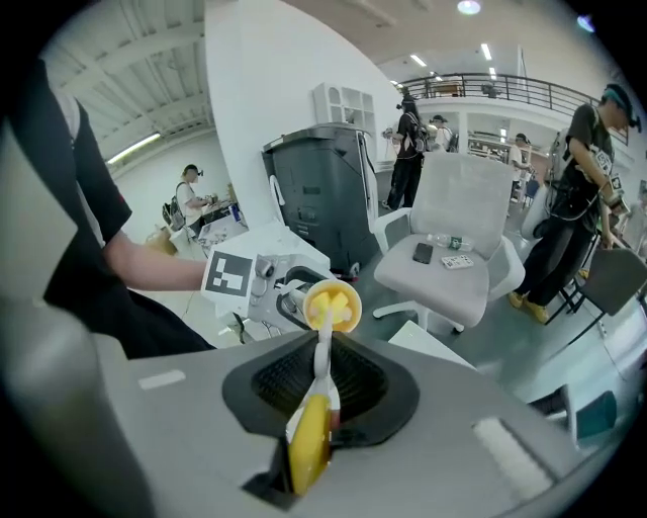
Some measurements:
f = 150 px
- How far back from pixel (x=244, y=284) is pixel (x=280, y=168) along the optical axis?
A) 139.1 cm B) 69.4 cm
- B) 69.4 cm
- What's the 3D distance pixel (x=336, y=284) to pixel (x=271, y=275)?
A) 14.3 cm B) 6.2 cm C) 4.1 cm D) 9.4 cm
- D) 9.4 cm
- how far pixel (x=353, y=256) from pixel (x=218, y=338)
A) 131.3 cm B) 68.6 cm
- A) 131.3 cm
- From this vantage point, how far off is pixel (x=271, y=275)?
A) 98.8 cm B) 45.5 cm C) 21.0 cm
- C) 21.0 cm
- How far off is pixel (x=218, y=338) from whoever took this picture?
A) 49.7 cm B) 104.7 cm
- B) 104.7 cm
